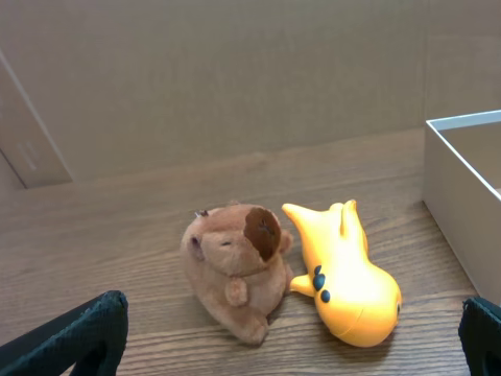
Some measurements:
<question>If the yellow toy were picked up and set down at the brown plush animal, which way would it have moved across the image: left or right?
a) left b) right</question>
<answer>a)</answer>
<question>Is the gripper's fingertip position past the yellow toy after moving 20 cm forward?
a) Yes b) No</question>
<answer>a)</answer>
